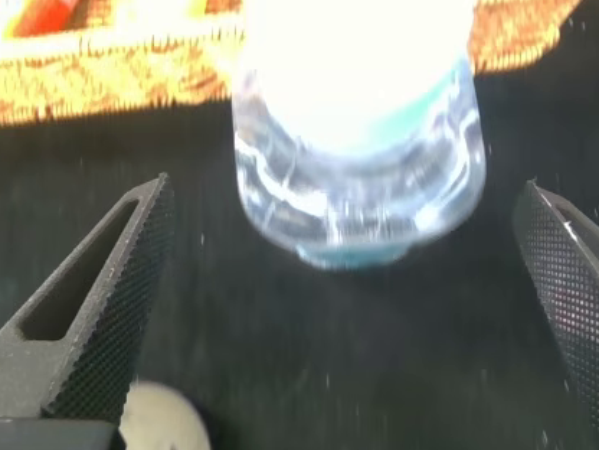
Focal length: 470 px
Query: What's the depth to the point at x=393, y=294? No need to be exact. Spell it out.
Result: two hundred twenty-four millimetres
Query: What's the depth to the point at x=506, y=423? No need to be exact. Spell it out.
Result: two hundred eleven millimetres
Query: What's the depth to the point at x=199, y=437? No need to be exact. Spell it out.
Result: two hundred twenty millimetres
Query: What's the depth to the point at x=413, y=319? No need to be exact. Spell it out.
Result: two hundred twenty-one millimetres
